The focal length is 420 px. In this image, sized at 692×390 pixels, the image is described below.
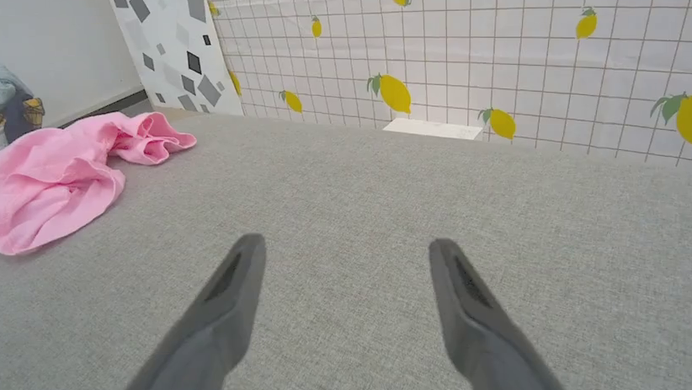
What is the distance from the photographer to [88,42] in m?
1.760

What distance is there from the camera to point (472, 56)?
847 mm

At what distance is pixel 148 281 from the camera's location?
11.51 inches

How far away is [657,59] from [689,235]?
0.571m

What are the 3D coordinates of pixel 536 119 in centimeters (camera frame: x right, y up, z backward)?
(37.7, 14.9, -83.8)

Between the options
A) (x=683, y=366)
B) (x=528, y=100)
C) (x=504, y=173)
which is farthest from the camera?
(x=528, y=100)

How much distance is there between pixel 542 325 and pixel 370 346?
8.9 cm

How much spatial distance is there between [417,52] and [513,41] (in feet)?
0.653

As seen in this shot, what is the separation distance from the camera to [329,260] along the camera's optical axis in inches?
10.95

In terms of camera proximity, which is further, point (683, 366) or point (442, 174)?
point (442, 174)

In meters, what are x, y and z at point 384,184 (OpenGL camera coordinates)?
(0.033, 0.008, -0.351)

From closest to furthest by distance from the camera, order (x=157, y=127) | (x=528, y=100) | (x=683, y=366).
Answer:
(x=683, y=366) < (x=157, y=127) < (x=528, y=100)

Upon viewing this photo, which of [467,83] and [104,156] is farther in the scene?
[467,83]

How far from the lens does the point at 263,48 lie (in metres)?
1.140

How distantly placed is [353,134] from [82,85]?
70.69 inches

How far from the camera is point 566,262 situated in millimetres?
250

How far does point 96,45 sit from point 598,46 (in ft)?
6.214

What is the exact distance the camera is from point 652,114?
725 mm

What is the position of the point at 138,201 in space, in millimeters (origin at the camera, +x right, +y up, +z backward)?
(-199, -6, -393)

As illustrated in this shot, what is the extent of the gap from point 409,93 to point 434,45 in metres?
0.125

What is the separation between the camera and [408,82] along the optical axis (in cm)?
95.4

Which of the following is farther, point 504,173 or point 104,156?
point 104,156

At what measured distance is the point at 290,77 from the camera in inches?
45.19
